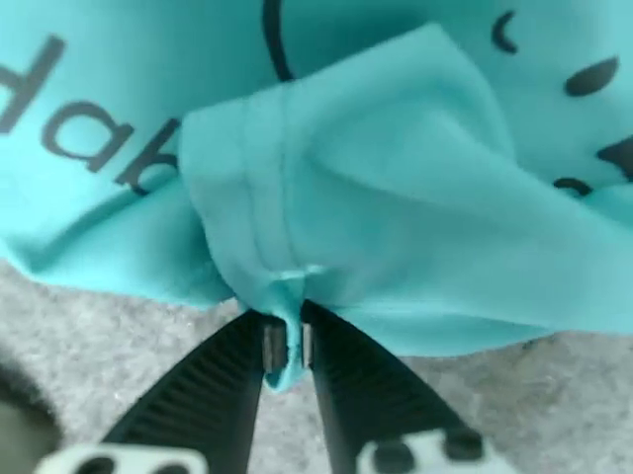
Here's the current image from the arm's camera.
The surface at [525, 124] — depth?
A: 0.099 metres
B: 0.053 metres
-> A: 0.099 metres
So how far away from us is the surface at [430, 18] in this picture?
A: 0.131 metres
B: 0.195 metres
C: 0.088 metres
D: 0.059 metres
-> C: 0.088 metres
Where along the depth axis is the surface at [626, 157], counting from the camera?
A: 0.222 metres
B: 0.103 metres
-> B: 0.103 metres
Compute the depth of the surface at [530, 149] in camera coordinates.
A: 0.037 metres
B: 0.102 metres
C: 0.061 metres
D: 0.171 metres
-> B: 0.102 metres
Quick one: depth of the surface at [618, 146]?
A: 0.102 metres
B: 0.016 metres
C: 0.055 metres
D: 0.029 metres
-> A: 0.102 metres
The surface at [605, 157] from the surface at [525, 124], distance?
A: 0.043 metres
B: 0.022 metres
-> B: 0.022 metres
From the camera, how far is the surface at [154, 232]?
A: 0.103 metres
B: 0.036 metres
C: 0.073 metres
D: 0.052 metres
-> A: 0.103 metres
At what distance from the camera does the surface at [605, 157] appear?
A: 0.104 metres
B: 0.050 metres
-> A: 0.104 metres
